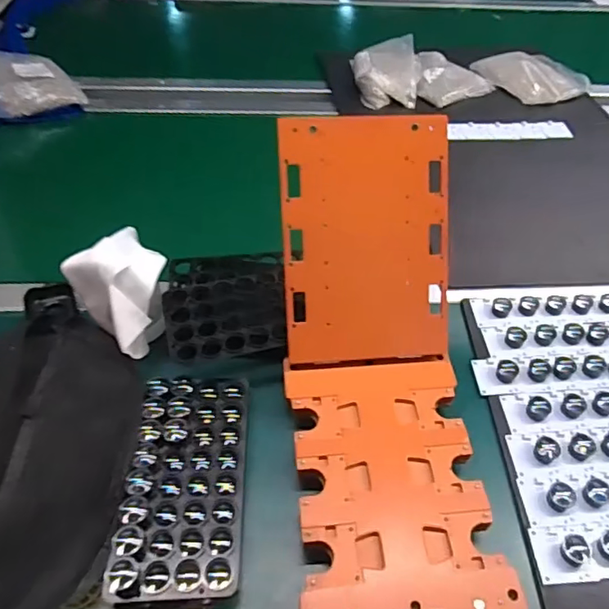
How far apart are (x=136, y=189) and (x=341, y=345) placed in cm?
68.7

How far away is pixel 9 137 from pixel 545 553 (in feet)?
3.106

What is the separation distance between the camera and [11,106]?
0.871 metres

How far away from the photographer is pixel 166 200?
3.534 ft

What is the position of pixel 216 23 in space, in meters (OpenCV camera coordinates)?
(-0.215, -0.692, 1.299)

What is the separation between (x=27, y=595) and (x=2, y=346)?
22.9 centimetres

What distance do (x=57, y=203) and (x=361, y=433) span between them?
0.775 m

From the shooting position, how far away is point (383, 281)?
1.703 ft

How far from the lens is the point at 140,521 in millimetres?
444

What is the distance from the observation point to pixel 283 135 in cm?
48.8

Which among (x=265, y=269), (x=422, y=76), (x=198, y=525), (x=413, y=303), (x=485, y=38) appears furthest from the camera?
(x=485, y=38)

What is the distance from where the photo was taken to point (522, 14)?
48.46 inches

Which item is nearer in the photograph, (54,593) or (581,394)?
(54,593)

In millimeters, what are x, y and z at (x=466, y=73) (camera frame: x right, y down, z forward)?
(307, -439, 980)

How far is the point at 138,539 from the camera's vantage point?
43.5cm

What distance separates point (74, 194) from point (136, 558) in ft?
2.516

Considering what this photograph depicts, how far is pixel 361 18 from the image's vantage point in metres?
1.312

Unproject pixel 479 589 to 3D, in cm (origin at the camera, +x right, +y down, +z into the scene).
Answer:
(13.5, 21.9, 40.8)

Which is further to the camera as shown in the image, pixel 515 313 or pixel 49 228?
pixel 49 228

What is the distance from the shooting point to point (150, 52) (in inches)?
50.32

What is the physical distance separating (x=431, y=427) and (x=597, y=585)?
0.597ft

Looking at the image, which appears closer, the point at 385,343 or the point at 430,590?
the point at 430,590

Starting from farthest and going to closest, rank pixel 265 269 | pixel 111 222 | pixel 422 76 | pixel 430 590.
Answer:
pixel 111 222, pixel 422 76, pixel 265 269, pixel 430 590
